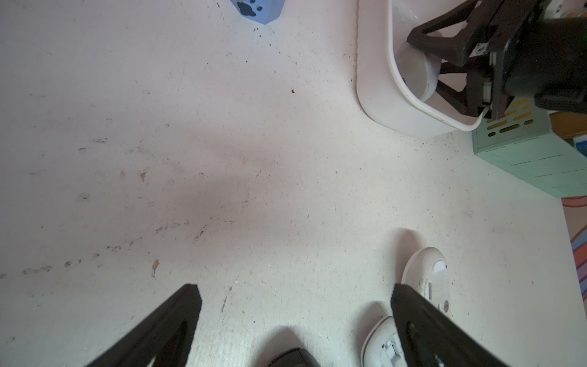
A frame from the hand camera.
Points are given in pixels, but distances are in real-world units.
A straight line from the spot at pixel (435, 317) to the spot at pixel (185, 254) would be 0.16 meters long.
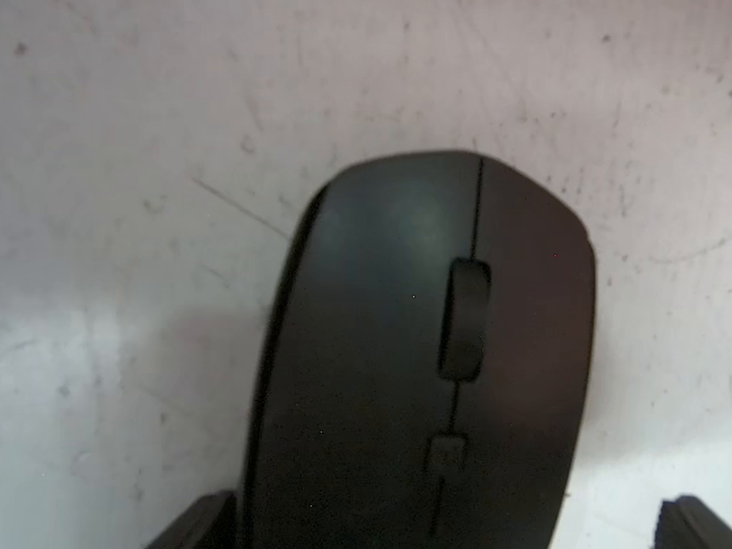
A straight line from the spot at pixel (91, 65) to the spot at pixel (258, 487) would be 0.07 meters long.
